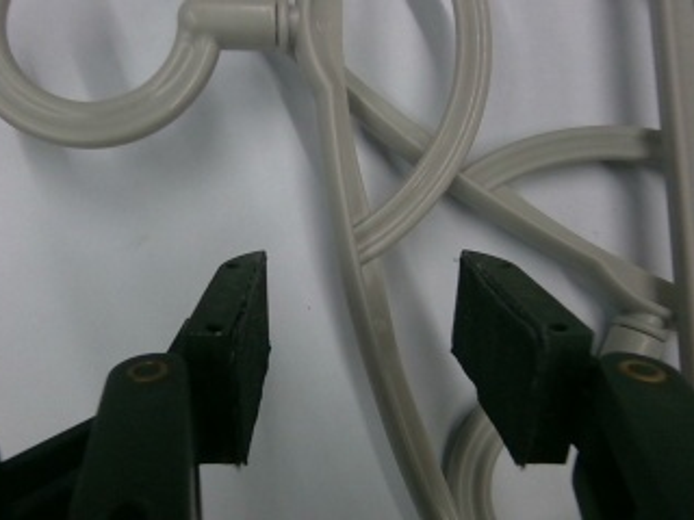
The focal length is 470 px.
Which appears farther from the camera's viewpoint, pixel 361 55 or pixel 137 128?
pixel 361 55

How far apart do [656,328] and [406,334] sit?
2.57 inches

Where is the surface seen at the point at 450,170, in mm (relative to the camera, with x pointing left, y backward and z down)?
(-28, -130, -25)

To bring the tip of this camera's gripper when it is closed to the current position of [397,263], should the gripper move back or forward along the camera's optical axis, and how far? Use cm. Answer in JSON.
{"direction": "forward", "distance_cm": 2.5}

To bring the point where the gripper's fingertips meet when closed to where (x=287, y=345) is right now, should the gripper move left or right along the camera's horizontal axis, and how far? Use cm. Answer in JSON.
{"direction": "left", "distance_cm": 2.0}

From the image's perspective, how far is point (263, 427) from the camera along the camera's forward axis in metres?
0.130

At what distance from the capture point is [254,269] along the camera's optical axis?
0.092 m

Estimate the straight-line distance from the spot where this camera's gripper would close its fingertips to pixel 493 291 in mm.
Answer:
36

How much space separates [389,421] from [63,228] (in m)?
0.108

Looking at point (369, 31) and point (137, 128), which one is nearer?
point (137, 128)

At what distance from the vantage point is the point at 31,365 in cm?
12.8

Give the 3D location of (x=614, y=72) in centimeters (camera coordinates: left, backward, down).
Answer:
(-8.1, -14.7, -5.7)

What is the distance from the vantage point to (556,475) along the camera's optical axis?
0.132m

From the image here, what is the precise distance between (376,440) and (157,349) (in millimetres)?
67

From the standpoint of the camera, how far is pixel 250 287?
8.5 cm

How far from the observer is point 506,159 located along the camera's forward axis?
135mm

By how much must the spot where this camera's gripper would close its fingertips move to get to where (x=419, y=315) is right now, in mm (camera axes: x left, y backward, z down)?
(-18, -23, 9)

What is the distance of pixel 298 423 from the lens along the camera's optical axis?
0.429 ft

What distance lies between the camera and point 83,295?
5.16 inches

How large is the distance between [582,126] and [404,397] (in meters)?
0.096

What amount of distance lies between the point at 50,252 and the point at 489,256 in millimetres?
120

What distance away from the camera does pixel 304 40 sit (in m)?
0.122

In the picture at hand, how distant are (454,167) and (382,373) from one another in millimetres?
60

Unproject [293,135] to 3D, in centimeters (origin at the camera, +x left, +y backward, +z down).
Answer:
(1.6, -14.0, -3.7)
